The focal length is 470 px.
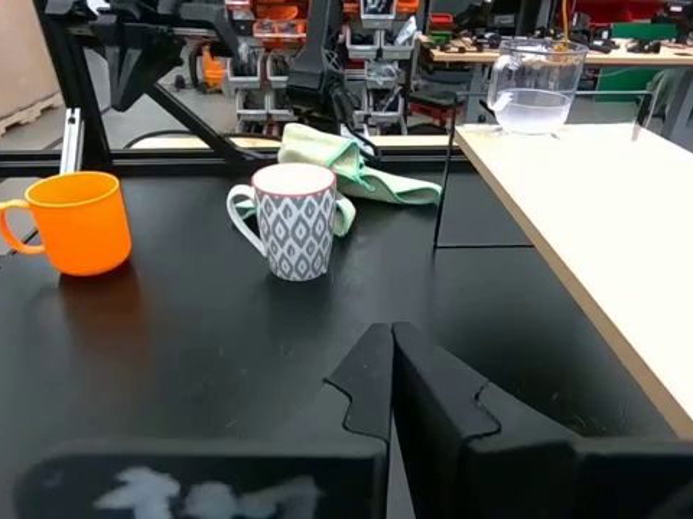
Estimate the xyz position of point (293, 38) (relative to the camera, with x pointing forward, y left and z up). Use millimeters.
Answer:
(2263, 257, 1075)

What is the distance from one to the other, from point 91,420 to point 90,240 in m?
0.201

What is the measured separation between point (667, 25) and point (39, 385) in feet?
11.317

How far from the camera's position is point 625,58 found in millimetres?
2318

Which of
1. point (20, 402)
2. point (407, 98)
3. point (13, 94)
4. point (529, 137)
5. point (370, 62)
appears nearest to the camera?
point (20, 402)

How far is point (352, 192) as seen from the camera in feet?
2.115

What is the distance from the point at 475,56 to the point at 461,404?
261.1cm

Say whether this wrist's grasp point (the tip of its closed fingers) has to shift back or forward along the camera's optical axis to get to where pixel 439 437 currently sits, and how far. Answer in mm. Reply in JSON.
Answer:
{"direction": "back", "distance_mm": 44}

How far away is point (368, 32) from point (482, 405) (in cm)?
247.9

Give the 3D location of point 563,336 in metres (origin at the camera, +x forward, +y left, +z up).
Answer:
(0.432, -0.201, -0.071)

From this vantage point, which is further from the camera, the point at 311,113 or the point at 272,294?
the point at 311,113

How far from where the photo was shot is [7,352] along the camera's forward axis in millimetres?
400

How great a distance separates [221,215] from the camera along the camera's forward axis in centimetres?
62.4

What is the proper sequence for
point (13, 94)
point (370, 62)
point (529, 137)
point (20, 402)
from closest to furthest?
point (20, 402)
point (529, 137)
point (370, 62)
point (13, 94)

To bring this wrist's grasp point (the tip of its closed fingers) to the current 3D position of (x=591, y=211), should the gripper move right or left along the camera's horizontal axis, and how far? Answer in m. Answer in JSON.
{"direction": "right", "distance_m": 0.160}

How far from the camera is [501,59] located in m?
0.414

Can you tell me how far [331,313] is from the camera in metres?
0.454

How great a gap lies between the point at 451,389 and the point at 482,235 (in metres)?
0.546

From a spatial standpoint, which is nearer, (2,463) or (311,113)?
(2,463)

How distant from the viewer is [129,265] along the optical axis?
519 millimetres

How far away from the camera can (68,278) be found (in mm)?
495

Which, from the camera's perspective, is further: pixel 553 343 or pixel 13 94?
pixel 13 94

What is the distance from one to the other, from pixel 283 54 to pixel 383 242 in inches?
80.57

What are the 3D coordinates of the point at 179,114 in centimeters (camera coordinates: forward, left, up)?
(70.2, 25.2, 21.9)

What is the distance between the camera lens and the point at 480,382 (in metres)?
0.072

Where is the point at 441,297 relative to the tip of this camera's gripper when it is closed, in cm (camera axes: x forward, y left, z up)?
(37.1, -8.8, -2.0)

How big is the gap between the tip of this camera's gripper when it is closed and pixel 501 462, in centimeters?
6.4
